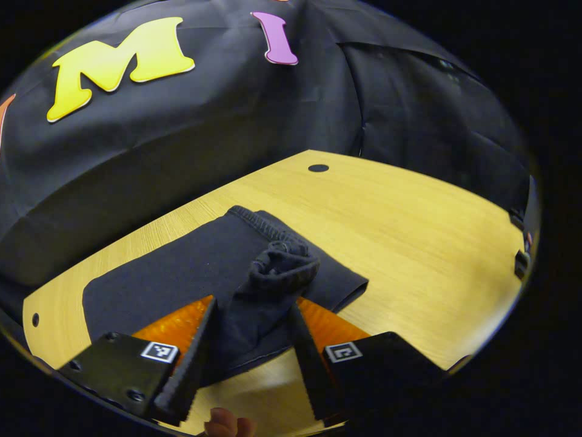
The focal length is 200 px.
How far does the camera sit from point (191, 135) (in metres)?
0.339

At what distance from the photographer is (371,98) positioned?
0.491 metres

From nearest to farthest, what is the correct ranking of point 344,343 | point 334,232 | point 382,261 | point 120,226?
point 344,343
point 382,261
point 334,232
point 120,226

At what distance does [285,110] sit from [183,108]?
281 mm

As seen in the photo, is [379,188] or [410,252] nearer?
[410,252]

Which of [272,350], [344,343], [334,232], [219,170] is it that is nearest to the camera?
[344,343]

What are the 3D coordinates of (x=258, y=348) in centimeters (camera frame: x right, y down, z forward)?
(-1.9, 11.1, 11.4)

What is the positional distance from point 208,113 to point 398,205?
0.428 meters

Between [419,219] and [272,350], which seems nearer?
[272,350]

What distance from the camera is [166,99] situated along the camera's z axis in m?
0.260

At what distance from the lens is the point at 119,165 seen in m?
0.252

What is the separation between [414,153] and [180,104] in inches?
31.19

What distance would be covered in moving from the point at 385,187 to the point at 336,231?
0.171 metres

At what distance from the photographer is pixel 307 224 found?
0.872 feet

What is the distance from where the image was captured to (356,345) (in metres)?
0.069

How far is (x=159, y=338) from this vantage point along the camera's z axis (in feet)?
0.208

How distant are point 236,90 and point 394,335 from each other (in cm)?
53.2

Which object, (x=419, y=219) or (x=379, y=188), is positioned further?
(x=379, y=188)

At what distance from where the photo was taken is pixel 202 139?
14.24 inches

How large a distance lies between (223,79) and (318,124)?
32.5 cm

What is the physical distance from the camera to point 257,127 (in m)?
0.444

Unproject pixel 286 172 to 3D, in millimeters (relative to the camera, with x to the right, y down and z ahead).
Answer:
(-8, -118, 423)

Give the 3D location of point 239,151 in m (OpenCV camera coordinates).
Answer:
(-0.122, -0.191, 0.443)
